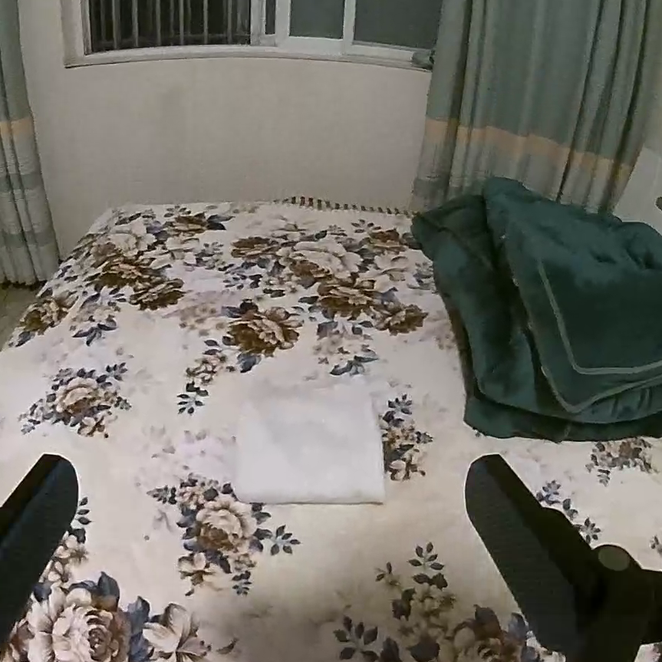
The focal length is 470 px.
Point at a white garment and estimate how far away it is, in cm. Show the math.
Location: (306, 441)
Endpoints: (236, 440), (380, 440)
Span in the image = 380 - 236 = 144 px
Real span ≈ 25.7 cm
Depth = focal length · real span / span in the image = 470 · 25.7 / 144 = 83.9 cm
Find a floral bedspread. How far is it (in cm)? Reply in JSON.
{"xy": [199, 642], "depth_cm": 51.3}
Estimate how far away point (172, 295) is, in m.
1.110
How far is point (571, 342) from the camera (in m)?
0.675
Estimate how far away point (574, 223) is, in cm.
110.8
